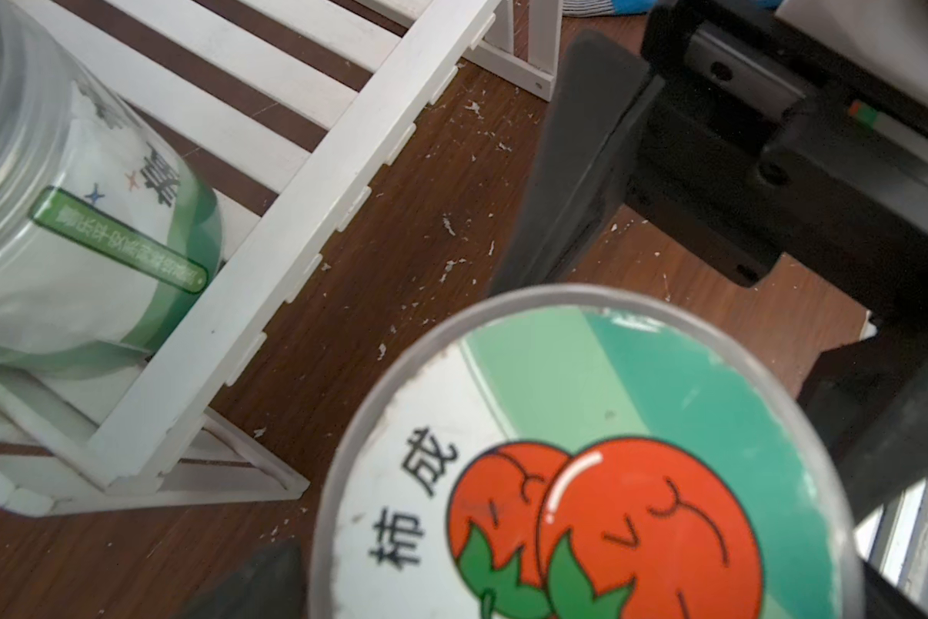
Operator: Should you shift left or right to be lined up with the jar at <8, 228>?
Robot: Left.
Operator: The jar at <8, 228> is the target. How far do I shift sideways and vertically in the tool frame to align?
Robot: Left by 0.120 m, up by 0.041 m.
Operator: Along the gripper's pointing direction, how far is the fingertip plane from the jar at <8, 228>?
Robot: 0.046 m.
